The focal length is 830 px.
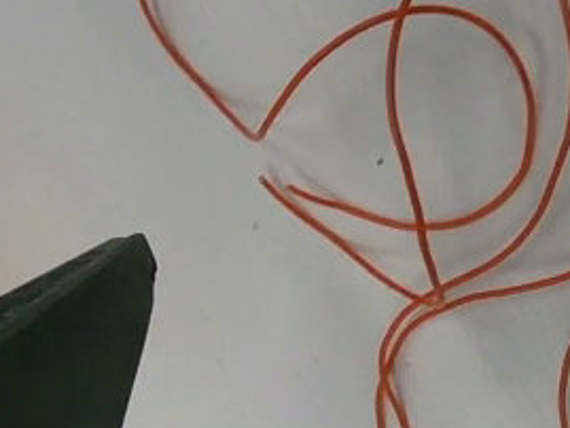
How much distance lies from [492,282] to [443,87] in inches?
2.07

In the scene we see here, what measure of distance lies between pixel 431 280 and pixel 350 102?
52 mm

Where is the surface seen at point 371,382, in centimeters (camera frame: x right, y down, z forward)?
(2.6, 4.8, 24.1)

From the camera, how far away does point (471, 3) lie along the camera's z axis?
0.192m

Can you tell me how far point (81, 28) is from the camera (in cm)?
24.9

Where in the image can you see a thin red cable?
(390, 98)

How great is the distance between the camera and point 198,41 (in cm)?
23.2

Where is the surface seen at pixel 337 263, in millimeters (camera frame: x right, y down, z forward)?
(15, 14, 234)

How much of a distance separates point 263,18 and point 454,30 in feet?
0.172

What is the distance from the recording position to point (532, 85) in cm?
19.1

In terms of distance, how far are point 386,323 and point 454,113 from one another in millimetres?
64

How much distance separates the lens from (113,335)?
137 mm

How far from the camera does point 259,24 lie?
0.221 m

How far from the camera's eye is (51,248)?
284 millimetres

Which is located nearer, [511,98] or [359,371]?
[511,98]

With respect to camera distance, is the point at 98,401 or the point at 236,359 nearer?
the point at 98,401

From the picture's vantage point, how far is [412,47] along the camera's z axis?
0.203 metres
